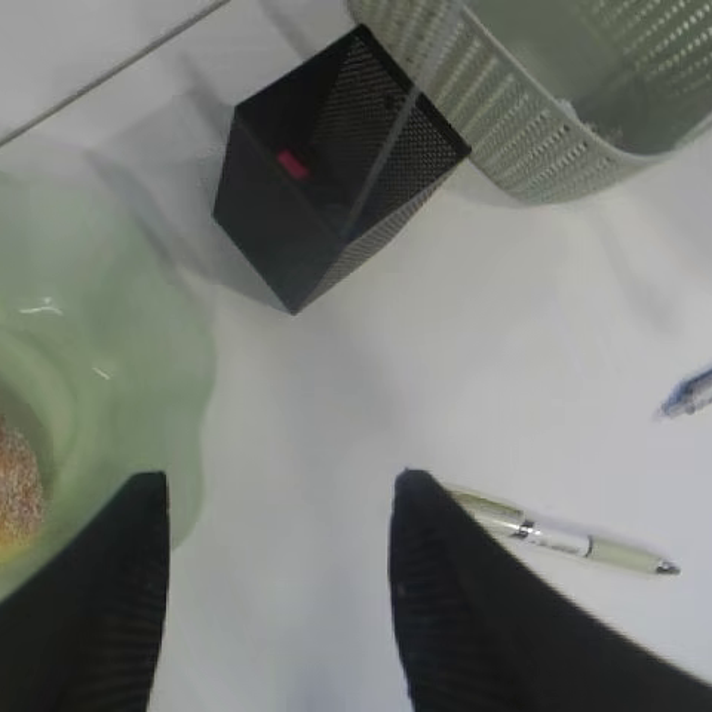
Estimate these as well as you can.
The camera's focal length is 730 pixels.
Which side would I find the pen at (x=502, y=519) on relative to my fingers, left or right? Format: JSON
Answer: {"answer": "right"}
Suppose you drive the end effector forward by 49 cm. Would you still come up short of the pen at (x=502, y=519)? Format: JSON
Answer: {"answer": false}
